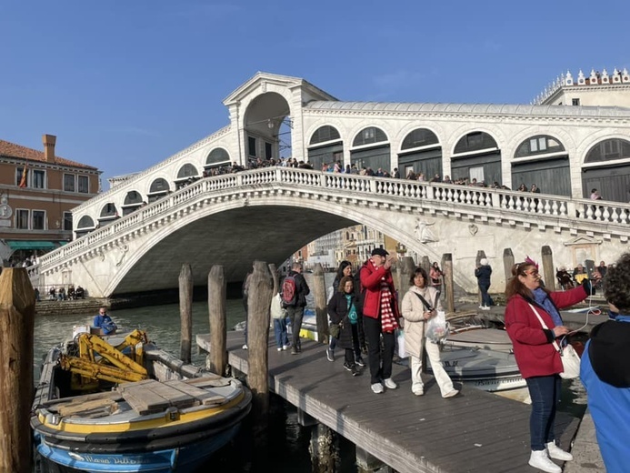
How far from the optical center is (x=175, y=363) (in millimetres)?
6949

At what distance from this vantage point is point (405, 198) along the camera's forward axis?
49.7ft

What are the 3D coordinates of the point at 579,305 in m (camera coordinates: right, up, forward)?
(6.39, -1.66, 11.62)

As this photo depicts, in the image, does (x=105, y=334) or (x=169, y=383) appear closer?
(x=169, y=383)

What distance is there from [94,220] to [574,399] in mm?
27712

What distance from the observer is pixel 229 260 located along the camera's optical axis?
1058 inches

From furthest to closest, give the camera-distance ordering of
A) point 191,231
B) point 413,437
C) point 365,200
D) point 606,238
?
point 191,231 > point 365,200 > point 606,238 > point 413,437

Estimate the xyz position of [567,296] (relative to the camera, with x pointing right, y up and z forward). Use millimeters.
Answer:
(1762, -422, 3357)

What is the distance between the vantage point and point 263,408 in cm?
566

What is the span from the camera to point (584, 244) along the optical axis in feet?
41.1

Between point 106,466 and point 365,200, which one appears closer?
point 106,466

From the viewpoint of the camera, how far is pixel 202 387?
5293mm

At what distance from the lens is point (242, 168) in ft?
65.8

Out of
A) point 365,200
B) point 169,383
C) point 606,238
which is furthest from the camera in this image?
point 365,200

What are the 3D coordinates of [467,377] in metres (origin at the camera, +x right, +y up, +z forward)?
(2.04, -1.88, 6.42)

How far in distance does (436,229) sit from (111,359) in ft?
34.4

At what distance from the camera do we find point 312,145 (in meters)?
21.7

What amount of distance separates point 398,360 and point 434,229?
8069 mm

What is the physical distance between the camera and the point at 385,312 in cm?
480

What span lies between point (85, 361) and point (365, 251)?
6244cm

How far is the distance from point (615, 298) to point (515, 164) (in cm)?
1637

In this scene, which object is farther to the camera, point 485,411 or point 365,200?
point 365,200

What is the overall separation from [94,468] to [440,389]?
133 inches
